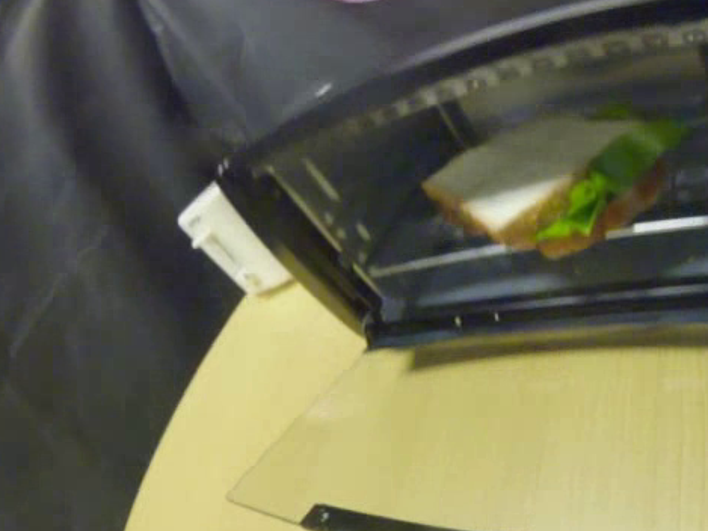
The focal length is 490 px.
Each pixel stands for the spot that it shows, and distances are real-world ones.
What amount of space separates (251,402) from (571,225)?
1.229 feet

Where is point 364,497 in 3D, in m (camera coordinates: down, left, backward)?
(0.166, 0.003, -0.289)

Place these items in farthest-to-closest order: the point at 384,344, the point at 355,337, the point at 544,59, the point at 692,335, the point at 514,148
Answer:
the point at 355,337 > the point at 384,344 > the point at 514,148 > the point at 692,335 > the point at 544,59

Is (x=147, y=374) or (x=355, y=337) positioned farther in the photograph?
(x=147, y=374)

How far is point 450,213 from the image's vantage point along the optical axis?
0.278m

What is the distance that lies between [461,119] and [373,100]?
0.246m

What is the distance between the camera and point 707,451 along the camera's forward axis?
0.545 feet

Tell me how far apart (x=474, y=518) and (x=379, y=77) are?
252 millimetres

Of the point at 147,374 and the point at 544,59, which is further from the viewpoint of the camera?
the point at 147,374

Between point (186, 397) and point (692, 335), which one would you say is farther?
point (186, 397)

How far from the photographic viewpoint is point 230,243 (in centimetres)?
58.4

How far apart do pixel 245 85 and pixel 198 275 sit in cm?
41.8

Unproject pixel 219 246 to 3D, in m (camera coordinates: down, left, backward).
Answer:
(-0.033, 0.166, -0.589)

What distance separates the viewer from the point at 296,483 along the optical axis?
0.342m

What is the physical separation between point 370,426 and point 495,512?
127 millimetres

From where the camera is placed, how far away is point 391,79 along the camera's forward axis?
199mm

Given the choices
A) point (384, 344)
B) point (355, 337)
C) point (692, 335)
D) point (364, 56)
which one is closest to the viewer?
point (692, 335)

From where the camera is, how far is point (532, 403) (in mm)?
256

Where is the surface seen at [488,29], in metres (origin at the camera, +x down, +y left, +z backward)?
(-0.107, -0.038, -0.169)

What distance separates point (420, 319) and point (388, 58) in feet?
1.958

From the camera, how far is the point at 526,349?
0.946ft

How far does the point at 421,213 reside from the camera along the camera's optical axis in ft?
1.257

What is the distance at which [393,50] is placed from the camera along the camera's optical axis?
2.393 ft
